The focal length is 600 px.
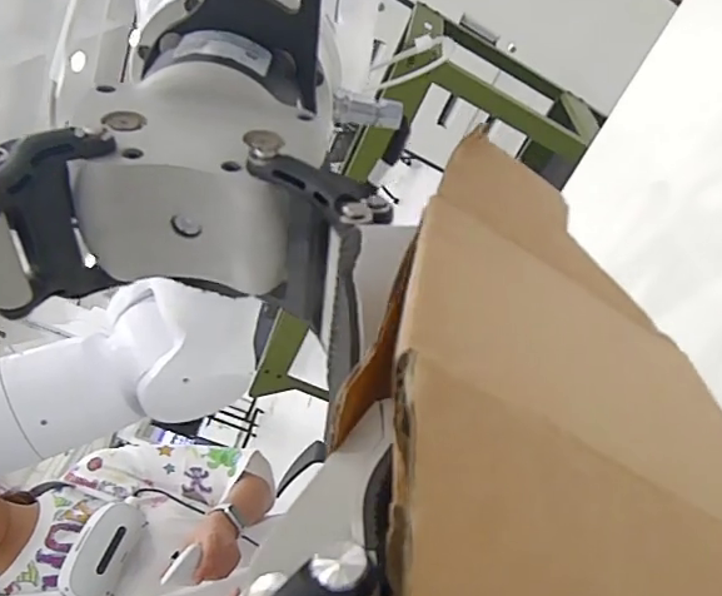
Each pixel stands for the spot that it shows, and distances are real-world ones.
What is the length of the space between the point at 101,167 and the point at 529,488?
0.143 meters

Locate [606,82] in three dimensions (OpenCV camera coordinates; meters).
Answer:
(0.557, -0.500, 1.396)

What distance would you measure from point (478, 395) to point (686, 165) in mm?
368

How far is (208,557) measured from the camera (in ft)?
2.936

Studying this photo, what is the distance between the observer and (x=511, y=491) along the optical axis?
0.072 meters

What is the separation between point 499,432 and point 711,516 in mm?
41

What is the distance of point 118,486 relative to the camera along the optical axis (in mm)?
975

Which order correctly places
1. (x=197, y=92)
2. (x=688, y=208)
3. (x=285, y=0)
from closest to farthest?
(x=197, y=92)
(x=285, y=0)
(x=688, y=208)

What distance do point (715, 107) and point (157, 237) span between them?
0.359 meters

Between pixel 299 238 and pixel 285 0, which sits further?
pixel 285 0

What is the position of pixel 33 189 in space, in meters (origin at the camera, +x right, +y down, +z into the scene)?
(-0.084, -0.027, 0.165)

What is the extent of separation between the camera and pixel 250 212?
0.568ft

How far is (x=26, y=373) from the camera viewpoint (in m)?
0.486

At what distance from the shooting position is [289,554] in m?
0.089

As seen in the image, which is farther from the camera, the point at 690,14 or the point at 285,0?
the point at 690,14

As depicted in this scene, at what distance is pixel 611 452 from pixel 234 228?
0.406ft

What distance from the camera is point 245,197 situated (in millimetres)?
171

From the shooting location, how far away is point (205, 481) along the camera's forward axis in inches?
39.94

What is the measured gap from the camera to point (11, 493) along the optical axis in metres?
0.934

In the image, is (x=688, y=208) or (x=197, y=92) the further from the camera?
(x=688, y=208)

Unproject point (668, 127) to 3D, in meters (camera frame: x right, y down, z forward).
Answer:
(0.215, -0.123, 0.420)

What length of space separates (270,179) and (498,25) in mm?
1471

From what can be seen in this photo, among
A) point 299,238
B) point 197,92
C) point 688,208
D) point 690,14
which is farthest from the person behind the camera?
point 690,14
